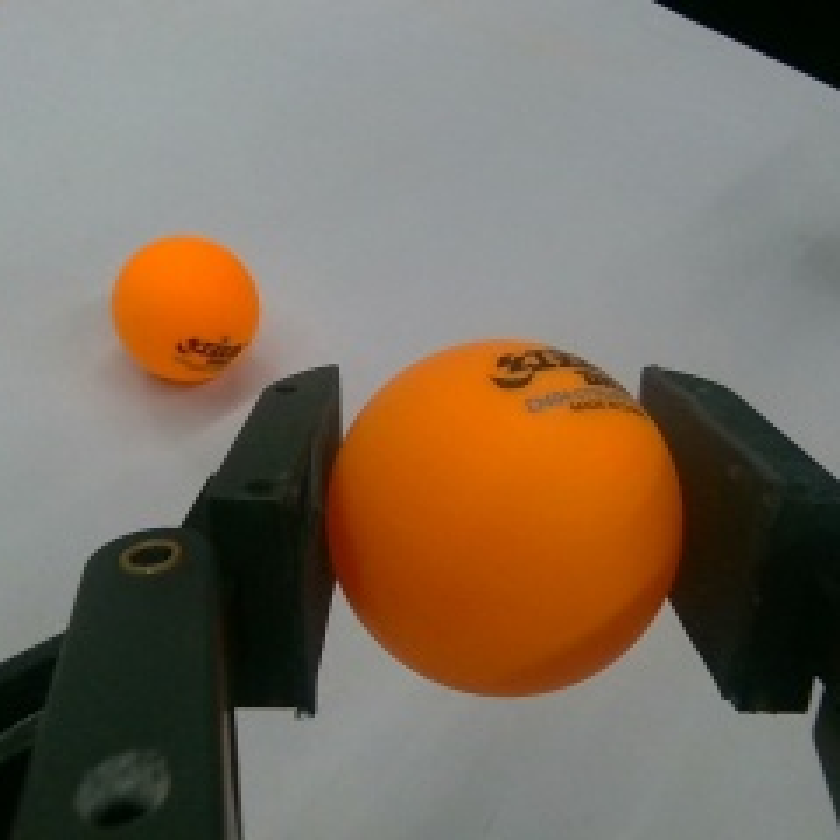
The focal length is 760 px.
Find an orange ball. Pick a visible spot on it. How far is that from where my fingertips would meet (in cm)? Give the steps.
Where the fingertips would meet: at (480, 433), depth ≈ 11.2 cm
Orange ball: at (505, 516), depth ≈ 7.9 cm
Ahead = object depth - fingertip depth = 7.9 - 11.2 = -3.3 cm
Right of the fingertips ≈ 0.0 cm
Down from the fingertips ≈ 0.8 cm
Distance = sqrt(ahead^2 + right^2 + down^2) = sqrt((-3.3)^2 + 0.0^2 + 0.8^2) = 3.4 cm
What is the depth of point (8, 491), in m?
0.19
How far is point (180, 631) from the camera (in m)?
0.06
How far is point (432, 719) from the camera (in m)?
0.17
